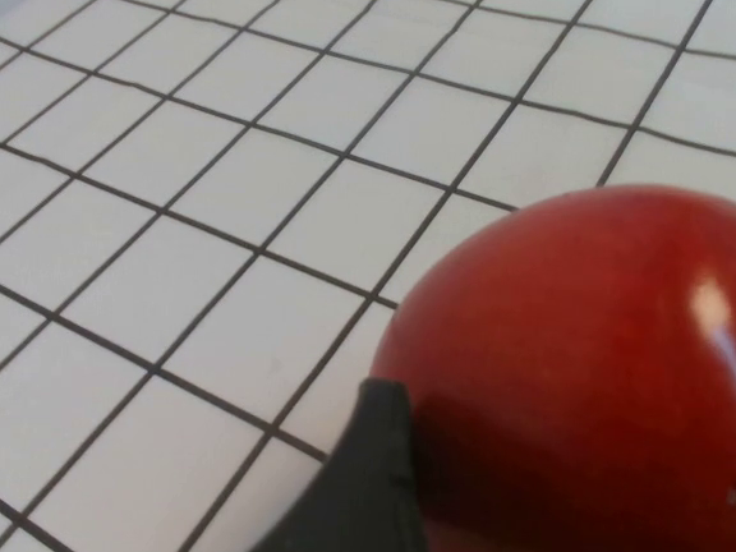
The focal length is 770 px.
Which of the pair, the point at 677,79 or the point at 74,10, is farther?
the point at 74,10

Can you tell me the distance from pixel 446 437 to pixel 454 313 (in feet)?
0.055

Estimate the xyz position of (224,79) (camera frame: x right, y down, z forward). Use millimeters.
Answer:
(-56, -77, 302)

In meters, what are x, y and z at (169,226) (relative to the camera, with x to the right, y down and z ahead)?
(-0.066, -0.016, 0.254)

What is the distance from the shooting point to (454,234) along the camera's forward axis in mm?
234

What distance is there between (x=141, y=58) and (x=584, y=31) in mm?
177

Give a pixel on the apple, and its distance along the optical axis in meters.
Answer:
[587,367], 0.092 meters

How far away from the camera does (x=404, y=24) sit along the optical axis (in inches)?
12.18

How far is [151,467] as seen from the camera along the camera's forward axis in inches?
7.81

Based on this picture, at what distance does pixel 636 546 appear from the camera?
3.43 inches

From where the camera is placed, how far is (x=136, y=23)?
1.106 ft

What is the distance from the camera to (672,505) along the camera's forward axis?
85mm

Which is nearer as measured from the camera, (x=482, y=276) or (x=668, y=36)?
(x=482, y=276)

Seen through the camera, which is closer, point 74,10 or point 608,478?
point 608,478

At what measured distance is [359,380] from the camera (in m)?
0.206

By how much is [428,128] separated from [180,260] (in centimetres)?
9.6

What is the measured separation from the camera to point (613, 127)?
25.5cm

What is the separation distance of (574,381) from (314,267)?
148 millimetres
